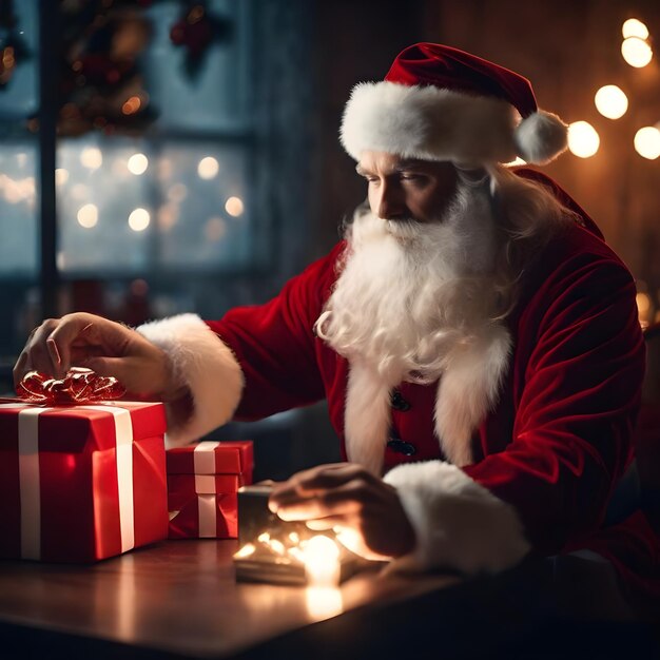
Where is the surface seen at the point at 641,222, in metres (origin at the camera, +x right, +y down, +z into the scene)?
(1.25, -0.43, 4.20)

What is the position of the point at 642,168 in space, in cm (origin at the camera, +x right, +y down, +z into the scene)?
(126, -65, 423)

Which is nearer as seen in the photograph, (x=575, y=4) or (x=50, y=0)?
(x=50, y=0)

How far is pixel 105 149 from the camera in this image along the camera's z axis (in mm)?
4324

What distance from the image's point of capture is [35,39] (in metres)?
3.29

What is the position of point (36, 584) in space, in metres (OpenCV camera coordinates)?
(-0.36, 0.31, 1.28)

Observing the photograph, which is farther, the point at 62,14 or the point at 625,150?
the point at 625,150

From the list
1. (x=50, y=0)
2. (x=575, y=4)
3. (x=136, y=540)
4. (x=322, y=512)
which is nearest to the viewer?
(x=322, y=512)

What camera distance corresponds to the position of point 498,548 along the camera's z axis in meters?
1.24

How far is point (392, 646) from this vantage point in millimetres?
1181

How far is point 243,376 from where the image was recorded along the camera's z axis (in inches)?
73.0

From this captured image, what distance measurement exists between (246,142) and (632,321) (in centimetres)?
337

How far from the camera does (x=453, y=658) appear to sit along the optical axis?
4.04 feet

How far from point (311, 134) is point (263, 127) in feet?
1.09

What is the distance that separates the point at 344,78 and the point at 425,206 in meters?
2.82

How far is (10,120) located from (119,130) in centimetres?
46

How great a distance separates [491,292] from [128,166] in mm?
3065

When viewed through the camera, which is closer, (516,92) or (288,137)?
(516,92)

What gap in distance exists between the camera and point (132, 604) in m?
1.18

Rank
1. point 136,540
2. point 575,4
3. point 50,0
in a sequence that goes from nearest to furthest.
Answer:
point 136,540, point 50,0, point 575,4

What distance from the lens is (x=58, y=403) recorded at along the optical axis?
1.50 m

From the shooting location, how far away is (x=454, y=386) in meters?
1.55

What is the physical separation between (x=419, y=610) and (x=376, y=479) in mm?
155
